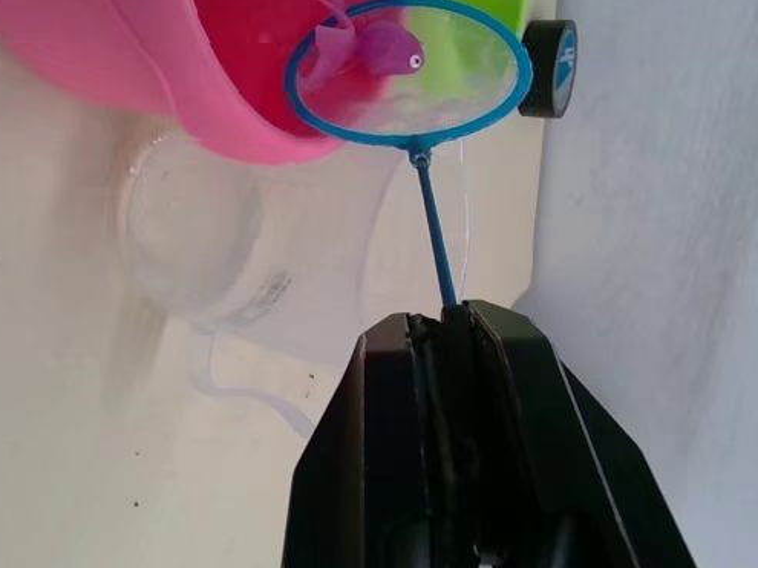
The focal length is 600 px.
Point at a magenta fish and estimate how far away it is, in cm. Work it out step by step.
Pixel: (385, 48)
Edges: (315, 33), (422, 56)
Size in the image = sqrt((422 - 315)**2 + (56 - 33)**2) = 109 px
Actual size ~ 3.3 cm
Depth = focal length * actual size / size in the image = 600 * 3.3 / 109 = 18.2 cm
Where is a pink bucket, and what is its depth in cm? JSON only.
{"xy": [184, 32], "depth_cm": 11.2}
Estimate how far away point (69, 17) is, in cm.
13.2
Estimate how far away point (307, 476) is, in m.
0.065
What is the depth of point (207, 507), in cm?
26.3
